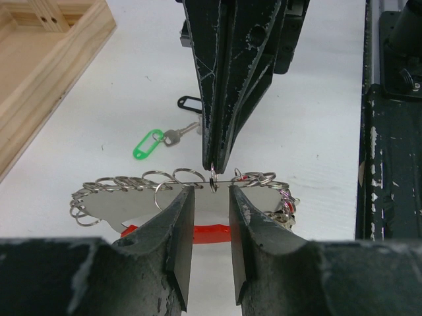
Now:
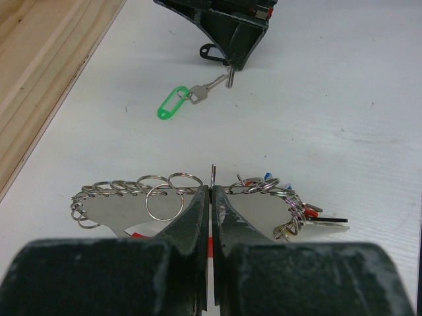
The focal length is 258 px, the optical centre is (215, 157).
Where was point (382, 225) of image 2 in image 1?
hidden
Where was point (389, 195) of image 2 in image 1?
[330, 233]
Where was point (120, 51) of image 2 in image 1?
[98, 91]
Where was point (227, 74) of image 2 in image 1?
[198, 122]
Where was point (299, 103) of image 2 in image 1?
[260, 151]
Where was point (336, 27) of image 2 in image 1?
[290, 89]
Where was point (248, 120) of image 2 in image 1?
hidden
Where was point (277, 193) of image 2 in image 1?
moved
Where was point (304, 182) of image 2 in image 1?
hidden
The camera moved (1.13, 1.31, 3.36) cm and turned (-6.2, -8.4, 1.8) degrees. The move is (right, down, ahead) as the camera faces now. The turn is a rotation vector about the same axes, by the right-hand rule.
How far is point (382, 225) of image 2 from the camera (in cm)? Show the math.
Match in image 1: hidden, so can't triangulate
Depth ≈ 19.0 cm
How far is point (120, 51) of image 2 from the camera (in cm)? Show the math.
Match in image 1: (98, 91)
Lens distortion: small
Without the rotation = (98, 91) rotated by (6.2, 8.4, -1.8) degrees = (136, 68)
Parallax in y = 68 − 51 = 17 px
Pixels from centre = 68 − 157 = -89 px
Depth = (focal length × move down − pixels from centre × move ahead) / parallax = (258 × 1.31 − (-89) × 3.36) / 17 = (337.98 − (-299.04)) / 17 = 637.02 / 17 = 37.5 cm
